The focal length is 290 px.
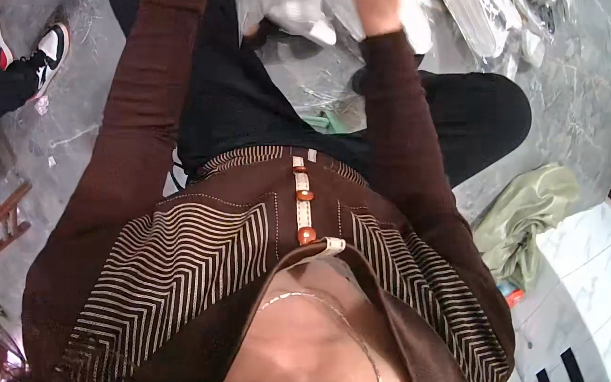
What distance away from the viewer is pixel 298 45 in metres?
0.70

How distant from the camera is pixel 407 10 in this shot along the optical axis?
0.60 meters

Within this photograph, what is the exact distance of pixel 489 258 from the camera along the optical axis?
128.7cm

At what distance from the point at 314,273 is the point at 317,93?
2.184 feet

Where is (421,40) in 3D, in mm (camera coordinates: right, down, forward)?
(323, -399, 657)

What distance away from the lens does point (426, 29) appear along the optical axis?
0.64 m

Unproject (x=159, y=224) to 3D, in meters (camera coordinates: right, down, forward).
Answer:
(-0.108, 0.025, 0.193)

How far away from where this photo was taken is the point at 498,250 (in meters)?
1.27

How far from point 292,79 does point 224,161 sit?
46.7 cm

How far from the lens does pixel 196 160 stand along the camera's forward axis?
38.9cm

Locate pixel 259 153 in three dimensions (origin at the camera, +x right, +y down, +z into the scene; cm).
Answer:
(-6.1, -5.0, 37.9)

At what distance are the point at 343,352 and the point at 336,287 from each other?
0.06m

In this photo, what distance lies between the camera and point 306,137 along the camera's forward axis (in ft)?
1.37

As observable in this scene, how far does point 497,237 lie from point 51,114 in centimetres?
195.1

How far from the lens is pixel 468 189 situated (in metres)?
1.06

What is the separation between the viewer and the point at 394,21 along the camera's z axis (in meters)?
0.24
